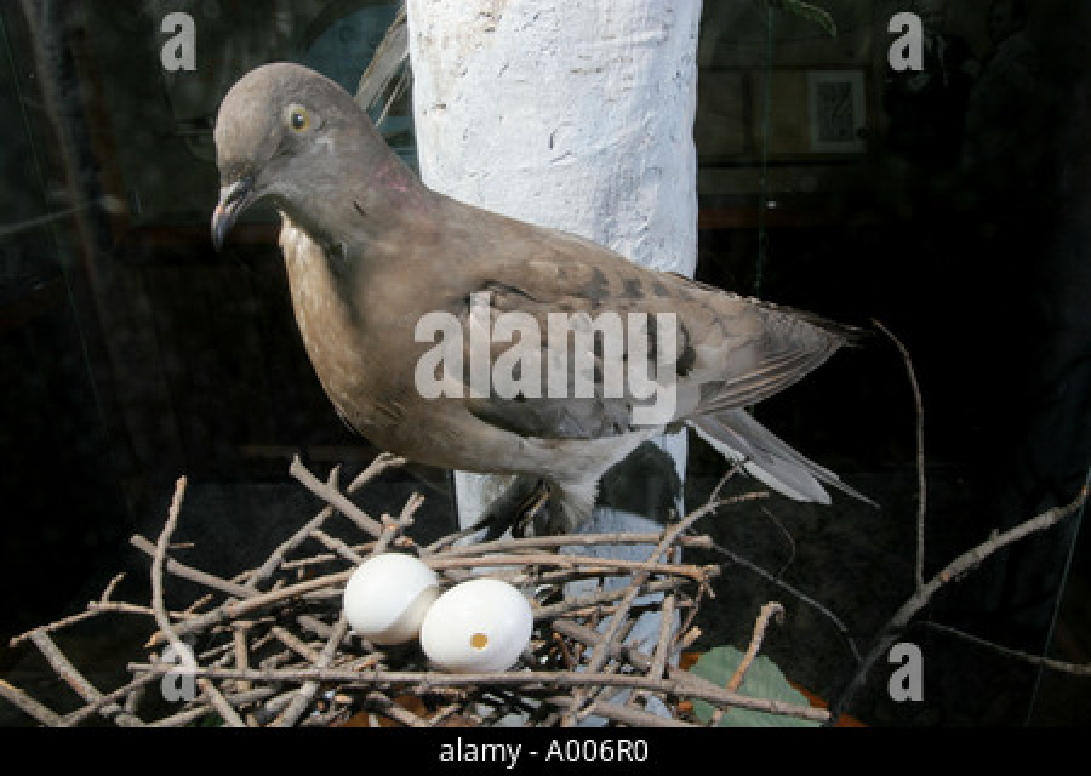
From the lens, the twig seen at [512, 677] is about 393 mm away.
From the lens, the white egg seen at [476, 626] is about 397 mm away.
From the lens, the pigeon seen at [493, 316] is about 437 mm away.
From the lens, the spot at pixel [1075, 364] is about 630 mm away.
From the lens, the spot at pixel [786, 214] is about 583 mm away.
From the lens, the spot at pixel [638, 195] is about 485 mm away.
